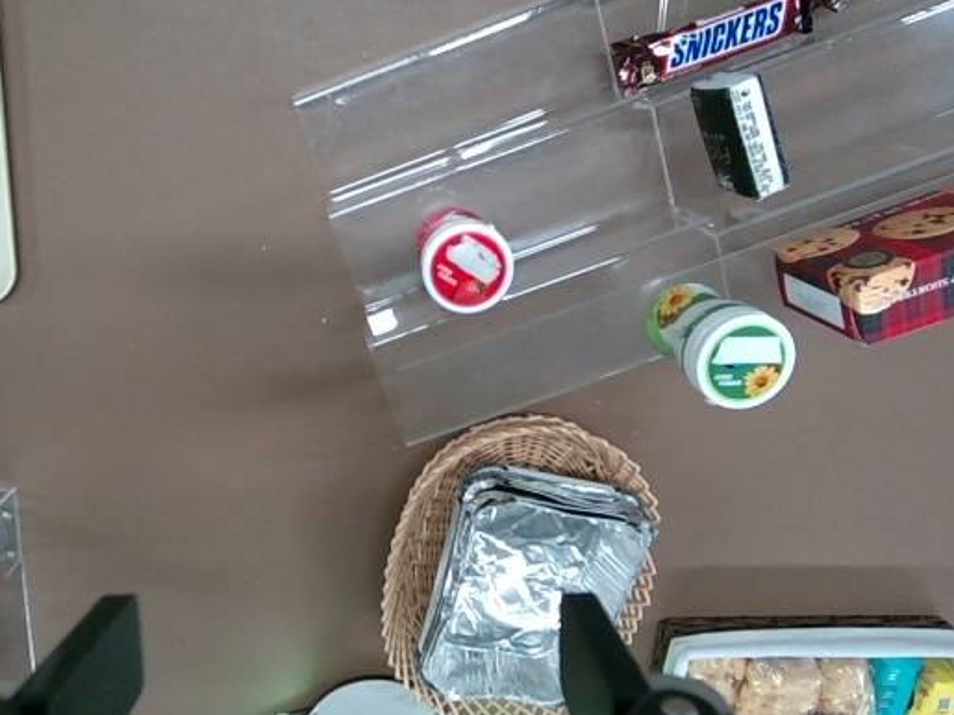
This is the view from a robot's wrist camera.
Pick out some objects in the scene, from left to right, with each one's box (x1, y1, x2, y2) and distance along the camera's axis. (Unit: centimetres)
red white jar: [417, 207, 513, 313]; 41.5 cm
foil-wrapped package: [419, 465, 656, 706]; 56.7 cm
white green jar: [648, 283, 797, 409]; 37.7 cm
black small box: [691, 72, 789, 200]; 41.9 cm

